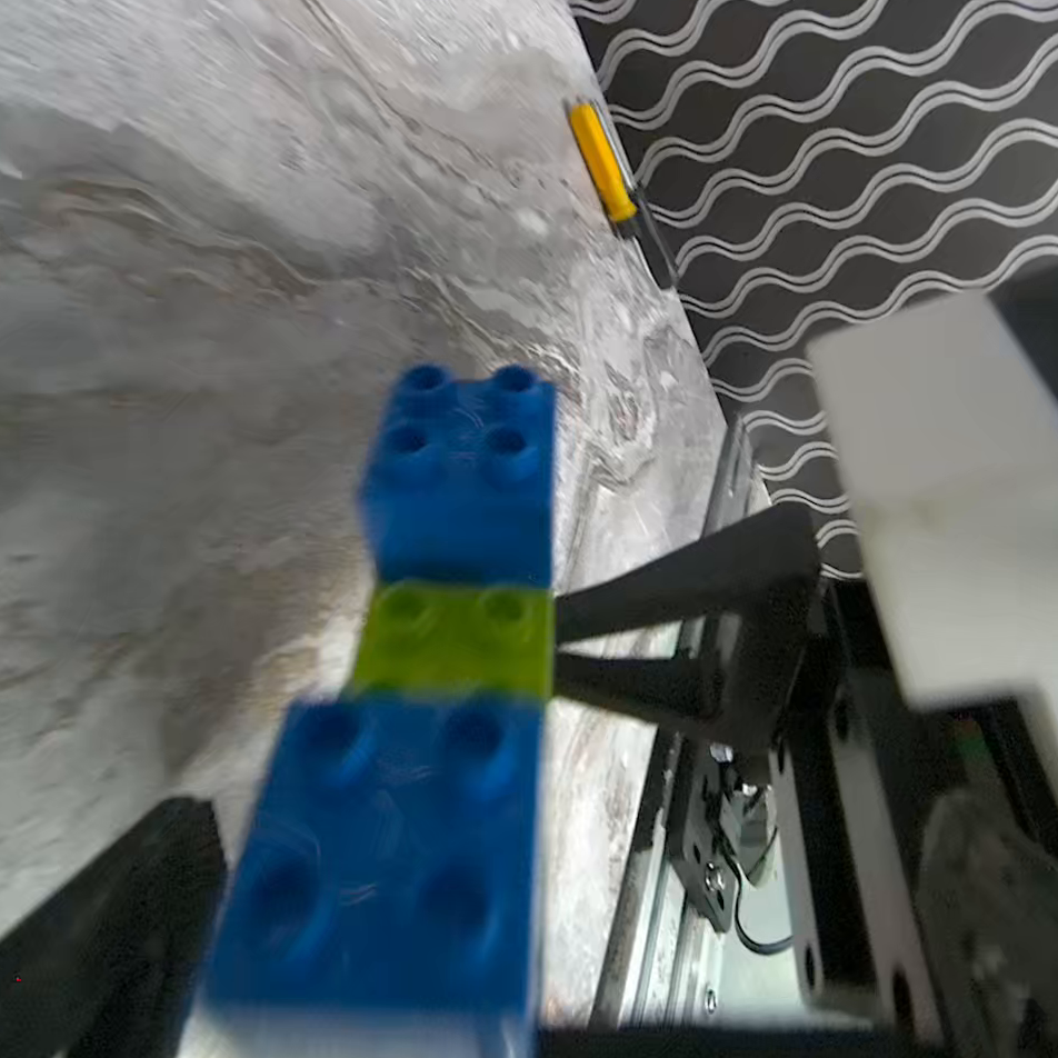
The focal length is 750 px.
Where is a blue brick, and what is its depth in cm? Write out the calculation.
Pixel: (460, 461)
Edges: (454, 583), (460, 381)
Apparent span = sqrt((460 - 454)^2 + (583 - 381)^2) = 202 px
Actual span: about 3.4 cm
Depth = focal length * actual span / apparent span = 750 * 3.4 / 202 = 12.6 cm
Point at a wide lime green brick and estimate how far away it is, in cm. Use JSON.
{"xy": [438, 628], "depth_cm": 12.0}
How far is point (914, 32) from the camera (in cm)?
53.4
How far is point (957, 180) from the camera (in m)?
0.564
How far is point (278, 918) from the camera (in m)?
0.073
